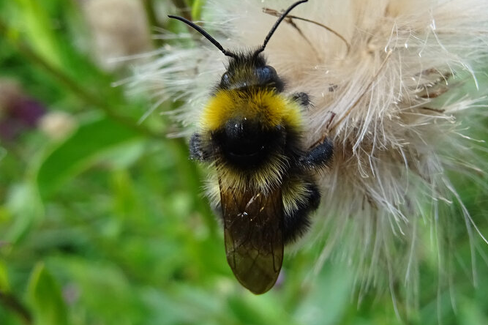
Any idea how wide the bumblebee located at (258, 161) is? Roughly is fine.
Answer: 0.01 metres
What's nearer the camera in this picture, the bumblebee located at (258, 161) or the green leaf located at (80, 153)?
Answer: The bumblebee
